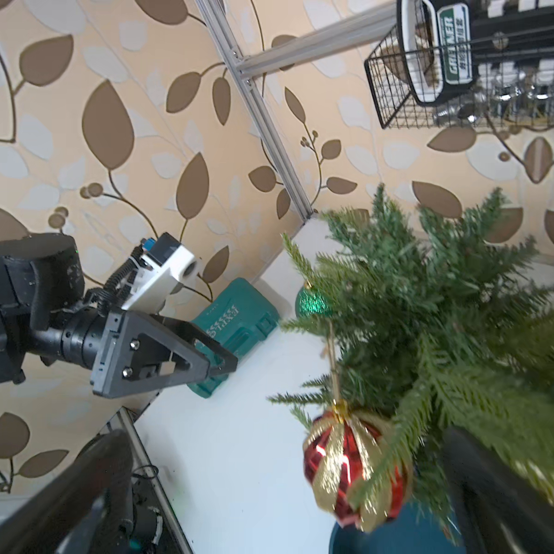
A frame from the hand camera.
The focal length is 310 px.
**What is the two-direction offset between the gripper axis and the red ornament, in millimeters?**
right: 39, down: 97

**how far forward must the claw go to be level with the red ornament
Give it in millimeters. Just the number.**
69

